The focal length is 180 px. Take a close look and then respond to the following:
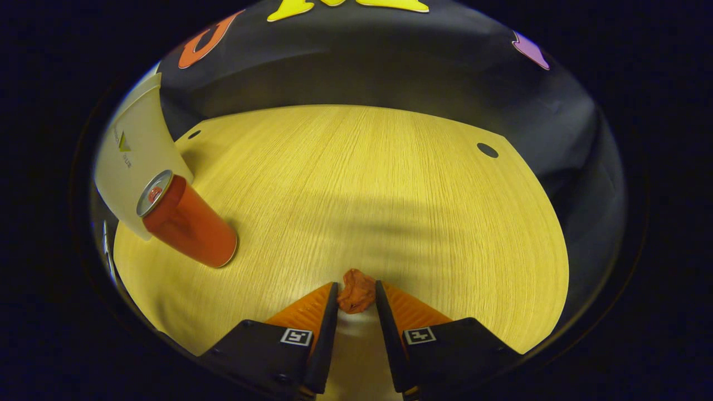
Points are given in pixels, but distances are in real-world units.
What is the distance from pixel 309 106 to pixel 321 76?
0.104 metres

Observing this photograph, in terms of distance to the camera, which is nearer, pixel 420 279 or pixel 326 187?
pixel 420 279

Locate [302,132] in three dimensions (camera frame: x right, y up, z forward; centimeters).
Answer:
(-10.5, 15.6, 29.9)

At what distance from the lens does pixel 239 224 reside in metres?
0.179

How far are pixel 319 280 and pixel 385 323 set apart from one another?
82 mm

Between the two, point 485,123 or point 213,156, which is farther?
point 485,123

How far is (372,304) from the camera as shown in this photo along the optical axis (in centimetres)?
13.3

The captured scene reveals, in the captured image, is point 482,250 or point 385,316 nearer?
point 385,316

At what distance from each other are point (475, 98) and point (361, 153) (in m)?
0.351

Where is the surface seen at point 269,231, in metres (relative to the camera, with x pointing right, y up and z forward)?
(-0.096, -0.032, 0.175)

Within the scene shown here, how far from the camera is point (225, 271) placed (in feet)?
0.465

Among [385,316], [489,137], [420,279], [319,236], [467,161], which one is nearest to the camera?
[385,316]

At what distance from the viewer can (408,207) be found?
199 mm

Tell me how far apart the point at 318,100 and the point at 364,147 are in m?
0.262

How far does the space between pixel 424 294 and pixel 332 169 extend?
7.99 inches

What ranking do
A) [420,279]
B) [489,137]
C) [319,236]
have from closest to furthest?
1. [420,279]
2. [319,236]
3. [489,137]

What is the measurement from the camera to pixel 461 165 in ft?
0.831

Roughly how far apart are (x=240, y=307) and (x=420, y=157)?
32.6 centimetres

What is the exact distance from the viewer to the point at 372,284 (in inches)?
5.45

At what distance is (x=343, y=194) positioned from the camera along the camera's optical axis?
0.209 m

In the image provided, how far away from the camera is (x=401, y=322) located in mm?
80

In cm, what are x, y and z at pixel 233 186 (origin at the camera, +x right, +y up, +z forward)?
(-18.4, 3.3, 21.6)

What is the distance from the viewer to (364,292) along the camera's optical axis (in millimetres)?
130
